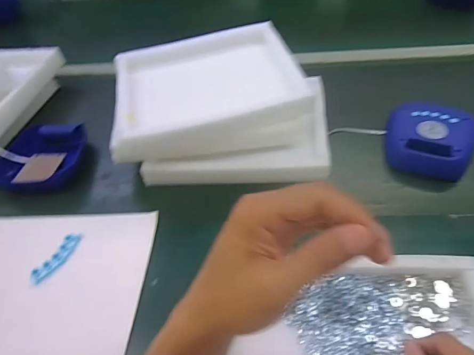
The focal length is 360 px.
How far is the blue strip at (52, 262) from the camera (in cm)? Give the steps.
Edge pixels: (81, 234), (31, 284)
True size: about 11.7 cm
Size in the image = sqrt((81 - 31)^2 + (284 - 234)^2) = 71 px
Distance = focal length * true size / size in the image = 360 * 11.7 / 71 = 59.3 cm
